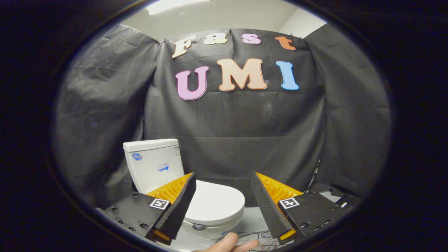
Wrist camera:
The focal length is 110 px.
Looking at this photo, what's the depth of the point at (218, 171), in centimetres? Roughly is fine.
Approximately 82 centimetres.
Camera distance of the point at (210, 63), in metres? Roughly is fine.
Approximately 0.74 metres.
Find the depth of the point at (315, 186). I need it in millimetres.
Approximately 724 millimetres.
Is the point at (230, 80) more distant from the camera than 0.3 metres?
Yes.
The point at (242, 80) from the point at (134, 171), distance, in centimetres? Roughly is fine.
Approximately 90 centimetres.
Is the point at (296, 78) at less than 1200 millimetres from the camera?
Yes.
